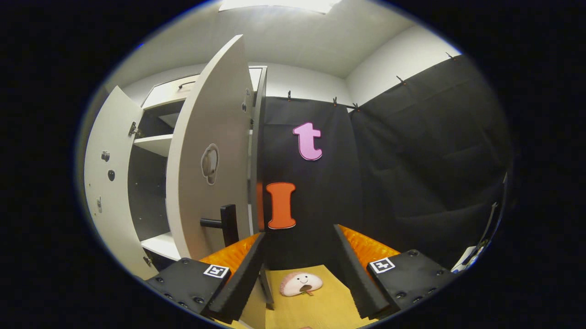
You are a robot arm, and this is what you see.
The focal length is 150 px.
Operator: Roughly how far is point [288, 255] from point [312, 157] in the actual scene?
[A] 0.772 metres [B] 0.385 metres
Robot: A
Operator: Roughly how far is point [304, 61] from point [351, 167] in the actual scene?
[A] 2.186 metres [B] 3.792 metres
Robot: A
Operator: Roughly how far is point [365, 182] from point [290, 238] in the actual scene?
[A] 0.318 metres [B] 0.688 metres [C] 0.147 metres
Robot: B
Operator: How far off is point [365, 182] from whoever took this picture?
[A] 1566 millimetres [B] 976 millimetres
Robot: B
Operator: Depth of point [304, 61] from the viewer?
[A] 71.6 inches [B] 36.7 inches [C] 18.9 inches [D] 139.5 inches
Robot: A
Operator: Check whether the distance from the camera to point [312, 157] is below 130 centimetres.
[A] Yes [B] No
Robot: A
